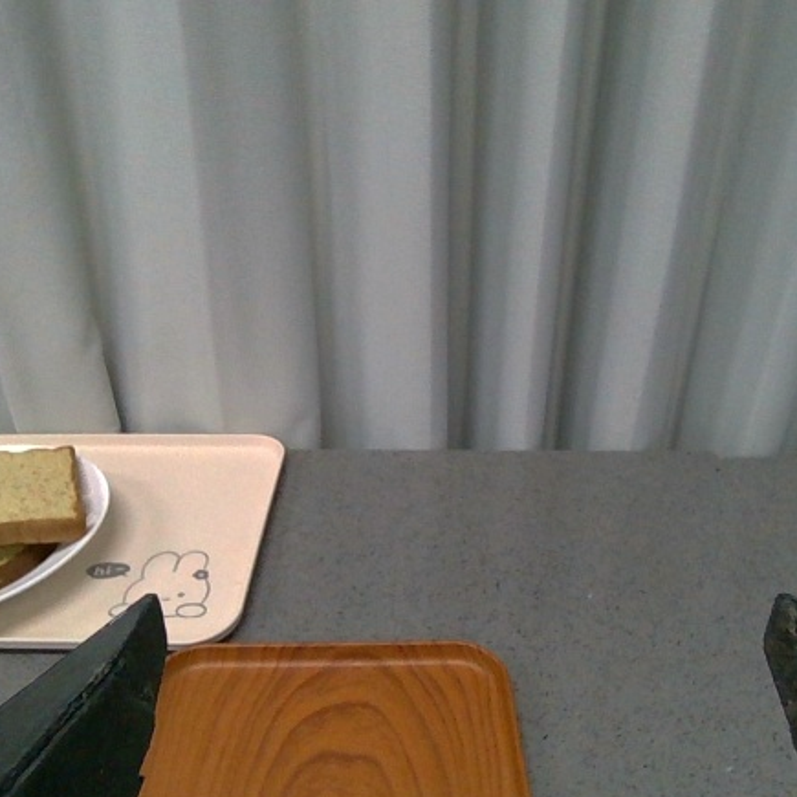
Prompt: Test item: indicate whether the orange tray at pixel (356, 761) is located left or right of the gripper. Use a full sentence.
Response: Aligning the TCP with the orange tray at pixel (356, 761) requires a shift to the left.

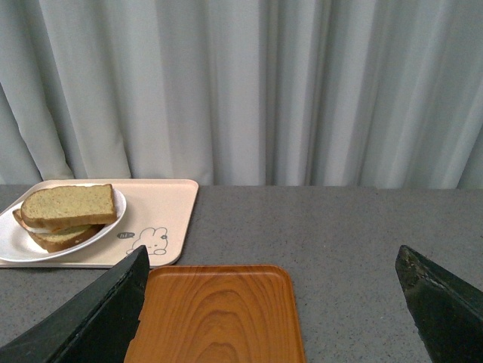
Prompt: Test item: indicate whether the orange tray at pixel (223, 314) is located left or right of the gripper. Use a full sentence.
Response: Aligning the TCP with the orange tray at pixel (223, 314) requires a shift to the left.

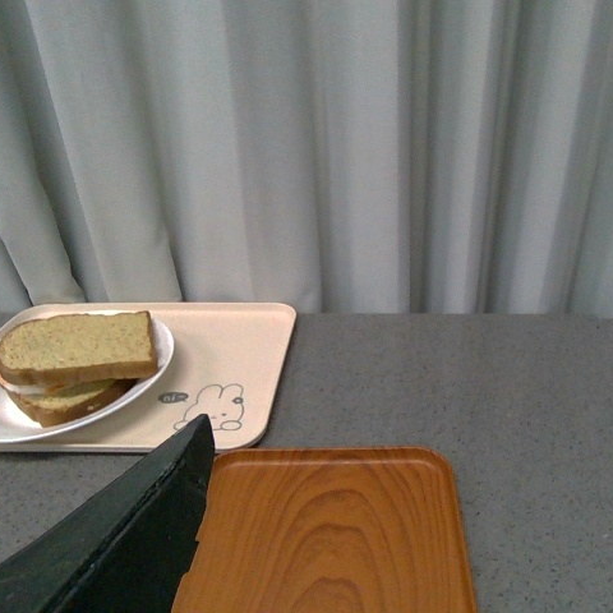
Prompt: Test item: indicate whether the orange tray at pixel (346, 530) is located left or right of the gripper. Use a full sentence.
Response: Aligning the TCP with the orange tray at pixel (346, 530) requires a shift to the left.

